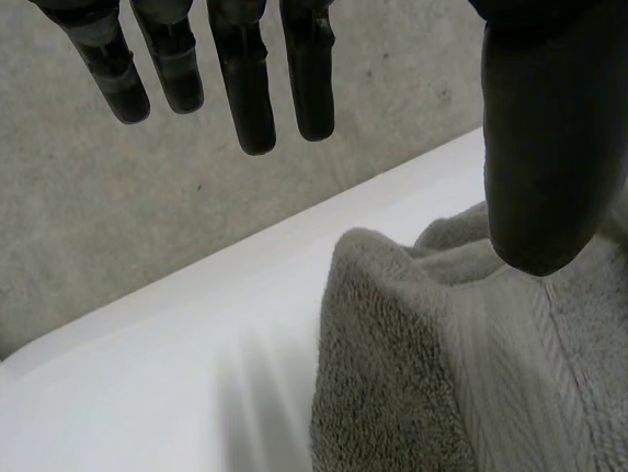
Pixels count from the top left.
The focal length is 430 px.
- The point at (x=275, y=237): more than 87 cm from the lens or not?
Options: No | Yes
- No
- Is the point at (x=1, y=45) set back farther from the camera than the point at (x=178, y=462)?
Options: Yes | No
- Yes
- The point at (x=25, y=238) and the point at (x=465, y=78): which is further from the camera?
Options: the point at (x=465, y=78) | the point at (x=25, y=238)
- the point at (x=465, y=78)
- What's the depth to the point at (x=101, y=291)?
Options: 214 cm | 117 cm | 35 cm | 64 cm
- 64 cm
- Need depth of the point at (x=115, y=245) from the camera.
Options: 390 cm | 212 cm | 63 cm | 115 cm
- 63 cm
- Determine the distance from the point at (x=465, y=78) to the point at (x=25, y=238).
Options: 72 cm | 128 cm
- 72 cm
